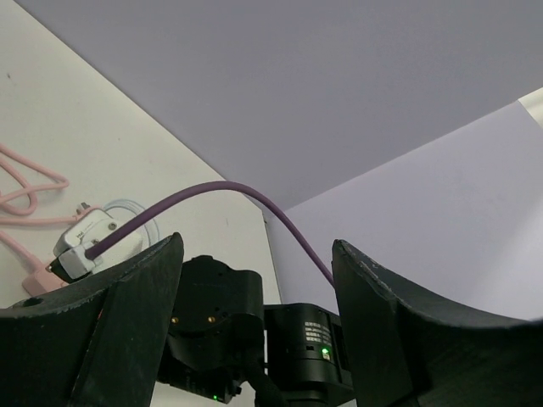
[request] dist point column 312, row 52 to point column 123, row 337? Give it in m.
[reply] About 0.753 m.
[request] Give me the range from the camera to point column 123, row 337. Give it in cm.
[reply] Somewhere near 9.0 cm.
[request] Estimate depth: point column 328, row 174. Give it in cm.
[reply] Its depth is about 110.2 cm.
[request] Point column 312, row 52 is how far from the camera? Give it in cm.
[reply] It's about 73.0 cm away.
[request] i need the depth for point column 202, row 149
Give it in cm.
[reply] Roughly 91.6 cm.
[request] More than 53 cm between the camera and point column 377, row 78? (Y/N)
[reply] Y
